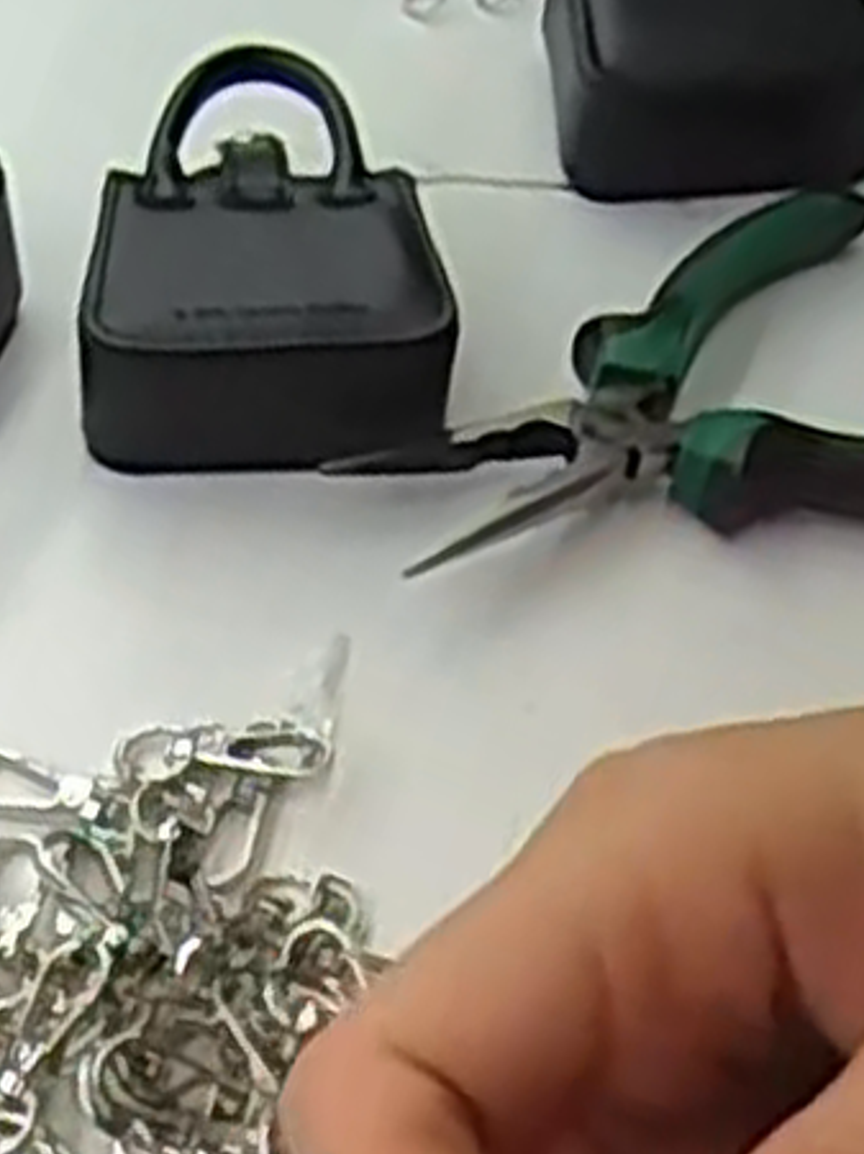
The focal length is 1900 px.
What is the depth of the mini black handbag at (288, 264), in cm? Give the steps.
Endpoints: (267, 44), (267, 471)
Actual size ~ 9.4 cm
Apparent size = 471 - 44 = 427 px
Distance from the camera = focal length * actual size / apparent size = 1900 * 9.4 / 427 = 41.8 cm
